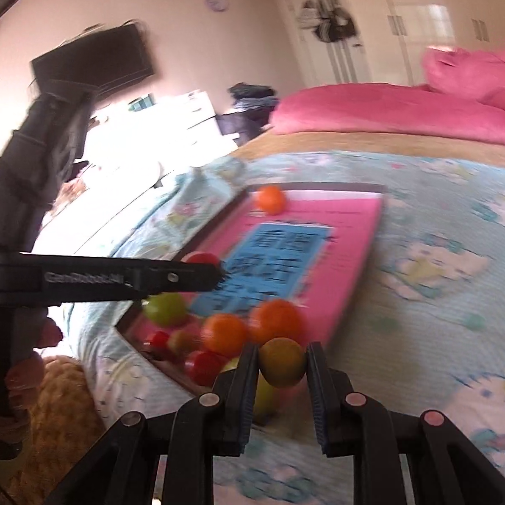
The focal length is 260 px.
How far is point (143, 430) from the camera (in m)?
0.060
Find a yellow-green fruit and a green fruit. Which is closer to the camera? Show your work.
Yellow-green fruit: pixel (280, 356), depth ≈ 11.1 cm
Green fruit: pixel (167, 310), depth ≈ 24.6 cm
Depths: 11.1 < 24.6
Answer: yellow-green fruit
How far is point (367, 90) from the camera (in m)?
0.660
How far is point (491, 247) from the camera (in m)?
0.223
